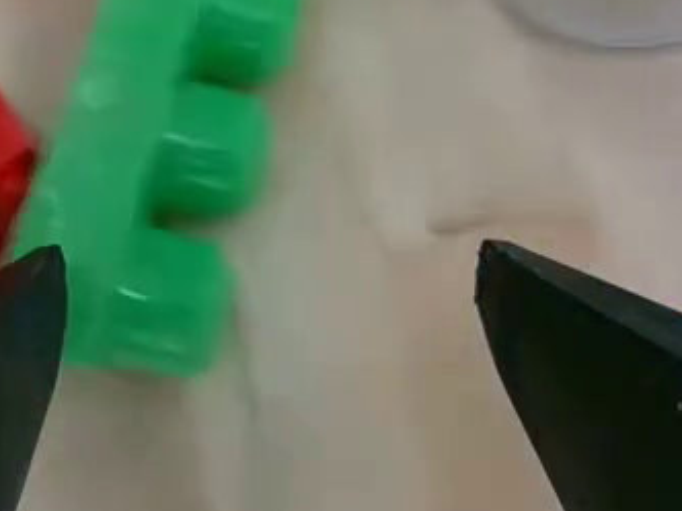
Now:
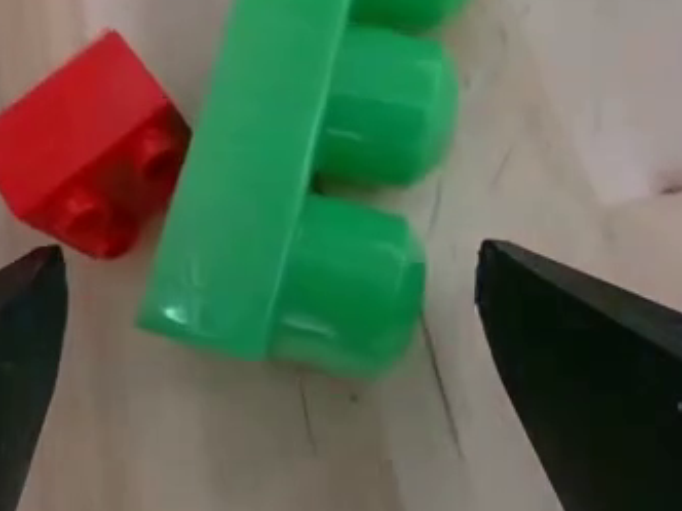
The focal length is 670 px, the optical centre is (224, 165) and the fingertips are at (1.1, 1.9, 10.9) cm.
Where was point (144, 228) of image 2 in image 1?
[2, 255]
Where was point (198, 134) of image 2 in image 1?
[47, 176]
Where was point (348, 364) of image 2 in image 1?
[173, 372]
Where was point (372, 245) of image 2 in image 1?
[192, 270]
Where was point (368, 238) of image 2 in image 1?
[190, 264]
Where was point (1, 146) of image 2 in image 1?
out of view
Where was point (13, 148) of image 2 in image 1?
out of view
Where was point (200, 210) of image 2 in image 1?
[55, 233]
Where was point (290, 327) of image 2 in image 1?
[126, 339]
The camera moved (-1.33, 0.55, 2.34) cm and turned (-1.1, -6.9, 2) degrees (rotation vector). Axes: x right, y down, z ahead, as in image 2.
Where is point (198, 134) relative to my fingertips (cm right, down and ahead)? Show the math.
Match in image 1: (47, 176)
Lens distortion: small
With the camera's turn undone = (47, 176) rotated by (1.1, 6.9, -2) degrees = (131, 168)
Parallax in x = 131 - 198 = -67 px
Pixels from centre = 131 - 224 = -93 px
Depth = (focal length * move right - pixels from centre * move ahead) / parallax = (670 * (-1.33) - (-93) * 2.34) / (-67) = (-891.1 - (-217.62)) / (-67) = -673.48 / (-67) = 10.1 cm
Right of the camera = (x - centre x) * depth / focal length = (198 - 224) * 10.1 / 670 = -0.4 cm
Down from the camera = (y - centre y) * depth / focal length = (134 - 165) * 10.1 / 670 = -0.5 cm
Offset = (right, down, depth) - fingertips = (-0.4, -0.5, 10.1) - (1.1, 1.9, 10.9) = (-1.5, -2.4, -0.8) cm
Between the fingers? no
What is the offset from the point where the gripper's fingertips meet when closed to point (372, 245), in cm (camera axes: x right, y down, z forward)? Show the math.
Match in image 1: (192, 270)
Lens distortion: small
With the camera's turn undone = (192, 270) rotated by (1.1, 6.9, -2) degrees = (276, 257)
Parallax in x = 276 - 372 = -96 px
Pixels from centre = 276 - 224 = 52 px
Depth = (focal length * move right - pixels from centre * move ahead) / parallax = (670 * (-1.33) - 52 * 2.34) / (-96) = (-891.1 - 121.68) / (-96) = -1012.78 / (-96) = 10.5 cm
Right of the camera = (x - centre x) * depth / focal length = (372 - 224) * 10.5 / 670 = 2.3 cm
Down from the camera = (y - centre y) * depth / focal length = (245 - 165) * 10.5 / 670 = 1.3 cm
Offset = (right, down, depth) - fingertips = (2.3, 1.3, 10.5) - (1.1, 1.9, 10.9) = (1.2, -0.6, -0.4) cm
Between the fingers? yes
